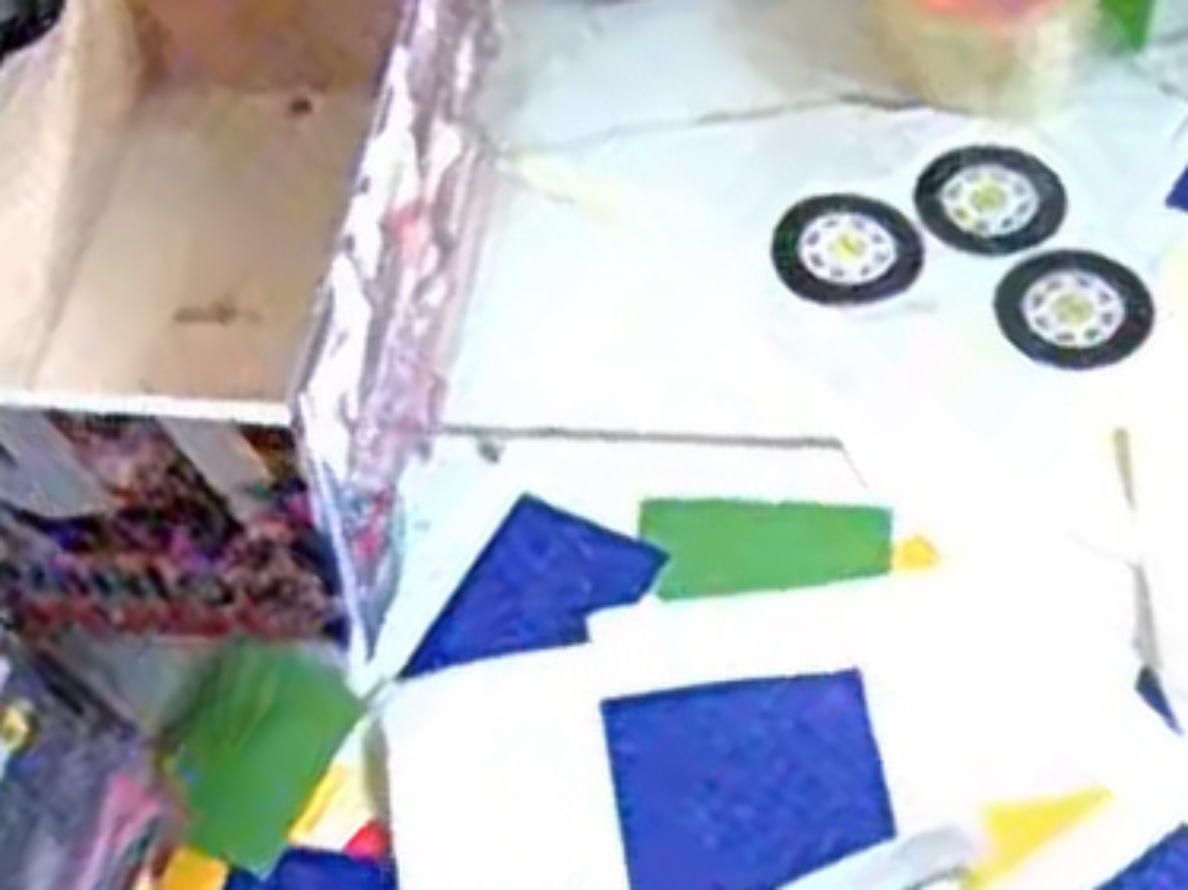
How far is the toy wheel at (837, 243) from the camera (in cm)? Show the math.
Endpoints: (769, 249), (924, 249)
Physical size ≈ 5.9 cm
Size in pixels = 924 − 769 = 155 px
Focal length ≈ 2360 px
Depth = focal length × physical size ÷ size in pixels = 2360 × 5.9 ÷ 155 = 89.8 cm
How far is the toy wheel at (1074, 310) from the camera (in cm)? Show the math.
Endpoints: (994, 311), (1155, 311)
Physical size ≈ 6.0 cm
Size in pixels = 1155 − 994 = 161 px
Depth = focal length × physical size ÷ size in pixels = 2360 × 6.0 ÷ 161 = 88.0 cm
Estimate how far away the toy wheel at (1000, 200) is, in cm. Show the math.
Endpoints: (913, 198), (1067, 198)
Physical size ≈ 6.0 cm
Size in pixels = 1067 − 913 = 154 px
Depth = focal length × physical size ÷ size in pixels = 2360 × 6.0 ÷ 154 = 91.9 cm
